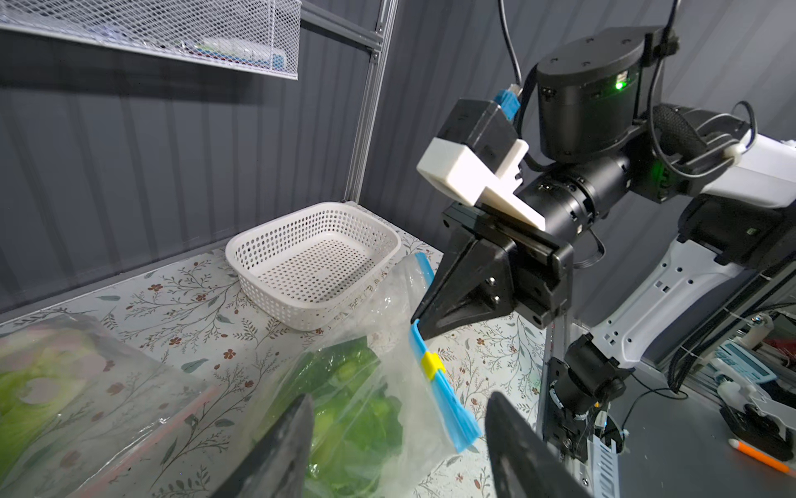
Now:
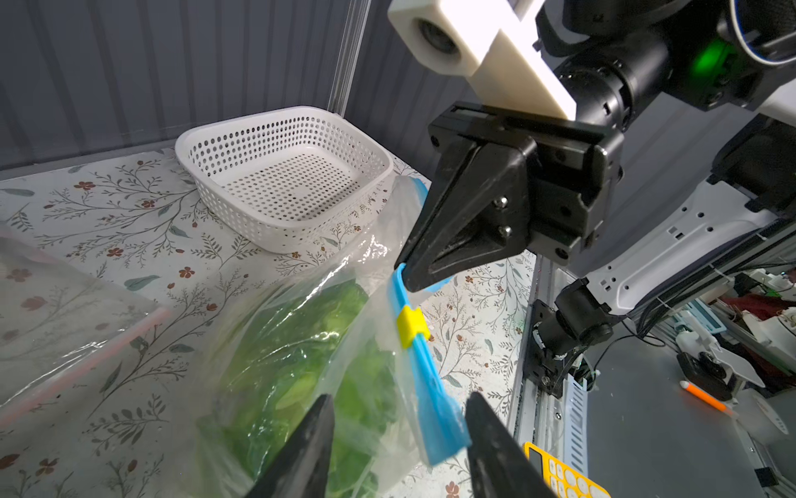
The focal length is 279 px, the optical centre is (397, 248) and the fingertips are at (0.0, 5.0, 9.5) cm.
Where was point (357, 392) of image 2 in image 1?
[368, 430]
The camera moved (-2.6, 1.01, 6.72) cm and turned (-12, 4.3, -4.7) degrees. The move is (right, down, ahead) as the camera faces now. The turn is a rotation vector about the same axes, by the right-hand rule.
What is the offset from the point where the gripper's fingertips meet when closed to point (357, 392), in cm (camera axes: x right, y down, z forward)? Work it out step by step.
Same point in image 1: (368, 430)
Lens distortion: small, but non-square pixels can throw off triangulation
Depth by eye ≈ 10.6 cm
Right of the camera ≈ -1.5 cm
Down from the camera ≈ 5.1 cm
From the fingertips = (right, down, depth) - fingertips = (-1.5, 5.1, 10.6) - (0.0, 5.0, 9.5) = (-1.5, 0.1, 1.1) cm
Between the fingers? maybe
